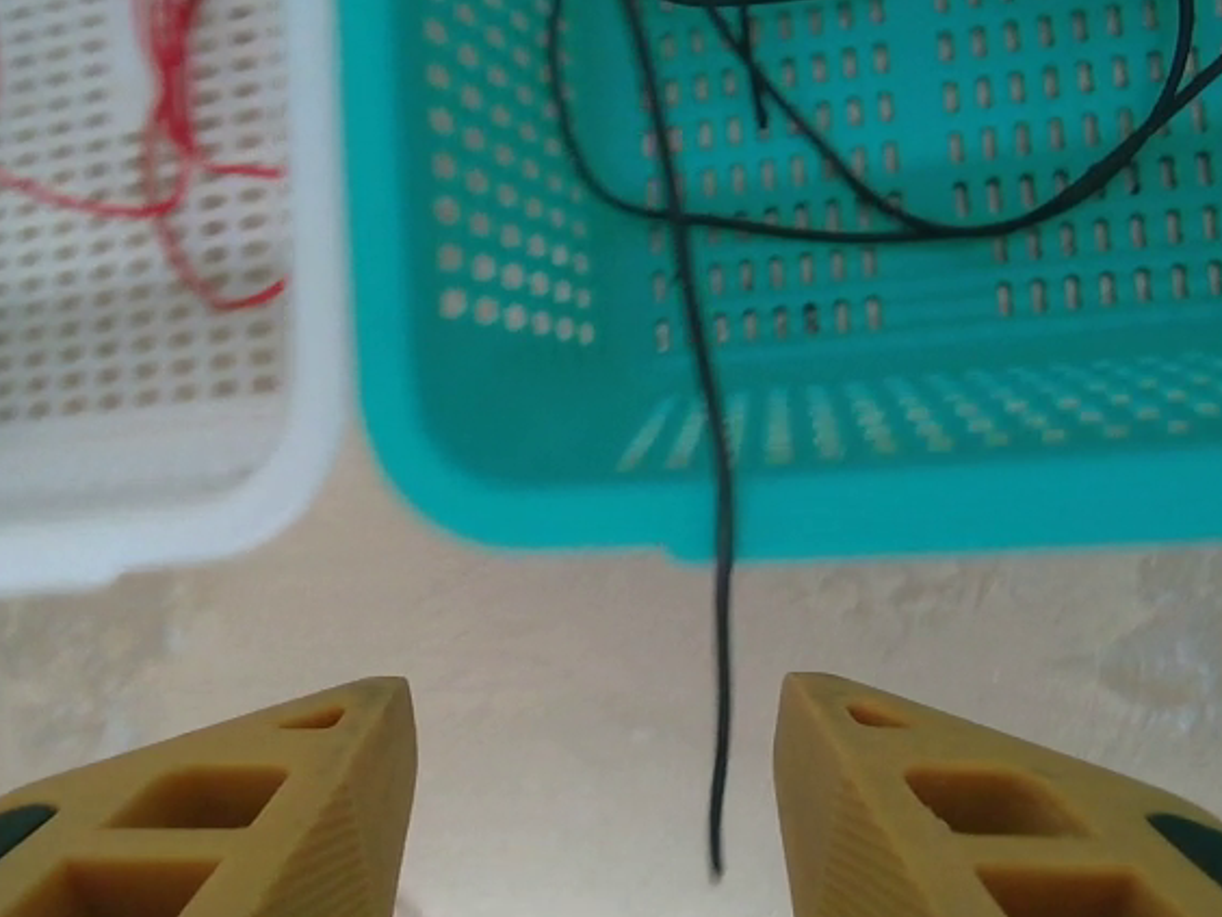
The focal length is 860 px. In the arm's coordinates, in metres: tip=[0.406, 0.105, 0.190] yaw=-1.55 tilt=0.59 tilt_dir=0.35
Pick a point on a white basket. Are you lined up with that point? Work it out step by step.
White basket: at (102, 428)
Going straight down, the gripper lands at: (720, 565)
Offset right in the image ~ -0.222 m
Offset up in the image ~ 0.045 m
Image right, in the arm's axes = (cos(yaw), sin(yaw)) = (cos(-1.55), sin(-1.55)) = (0.021, -1.000)
Image up, in the arm's axes = (-sin(yaw), cos(yaw)) = (1.000, 0.021)
Move = offset right * image right + offset up * image up = -0.222 * (0.021, -1.000) + 0.045 * (1.000, 0.021) = (0.040, 0.223) m
Goal = tip + move = (0.406, 0.105) + (0.040, 0.223) = (0.446, 0.328) m
Distance to move = sqrt(0.040**2 + 0.223**2) = 0.227 m
Lined up (within 0.02 m)? 0.227 >= 0.02, so no
